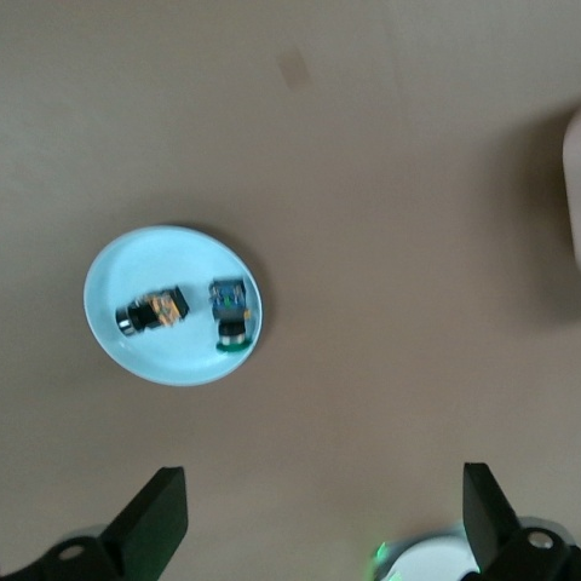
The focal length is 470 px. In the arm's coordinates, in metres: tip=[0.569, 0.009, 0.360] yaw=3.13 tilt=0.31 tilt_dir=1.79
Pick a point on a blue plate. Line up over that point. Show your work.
Blue plate: at (173, 352)
Spot straight below the gripper: (320, 223)
Offset right in the image: about -0.177 m
Offset up in the image: about -0.145 m
Image right, in the arm's axes = (cos(yaw), sin(yaw)) = (cos(3.13), sin(3.13)) = (-1.000, 0.012)
Image up, in the arm's axes = (-sin(yaw), cos(yaw)) = (-0.012, -1.000)
Move = offset right * image right + offset up * image up = -0.177 * (-1.000, 0.012) + (-0.145) * (-0.012, -1.000) = (0.179, 0.143) m
Goal = tip + move = (0.569, 0.009) + (0.179, 0.143) = (0.748, 0.152) m
Distance to move = sqrt(0.179^2 + 0.143^2) = 0.229 m
Lined up to begin with (within 0.02 m)? 0.229 >= 0.02, so no
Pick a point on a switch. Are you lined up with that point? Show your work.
Switch: at (151, 311)
Spot straight below the gripper: (320, 223)
Offset right in the image: about -0.183 m
Offset up in the image: about -0.082 m
Image right, in the arm's axes = (cos(yaw), sin(yaw)) = (cos(3.13), sin(3.13)) = (-1.000, 0.012)
Image up, in the arm's axes = (-sin(yaw), cos(yaw)) = (-0.012, -1.000)
Move = offset right * image right + offset up * image up = -0.183 * (-1.000, 0.012) + (-0.082) * (-0.012, -1.000) = (0.184, 0.080) m
Goal = tip + move = (0.569, 0.009) + (0.184, 0.080) = (0.753, 0.089) m
Distance to move = sqrt(0.184^2 + 0.080^2) = 0.201 m
Lined up (within 0.02 m)? 0.201 >= 0.02, so no
